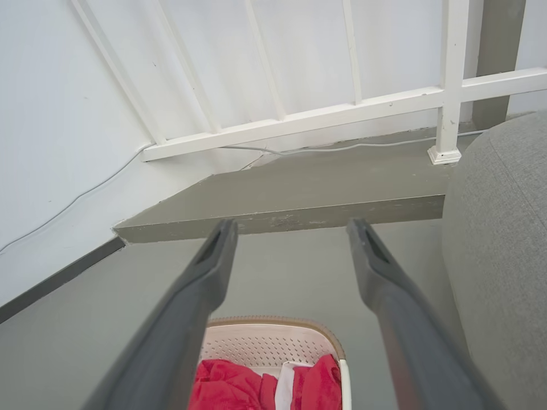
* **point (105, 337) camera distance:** 677mm
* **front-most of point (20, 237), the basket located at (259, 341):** the basket located at (259, 341)
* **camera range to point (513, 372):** 215mm
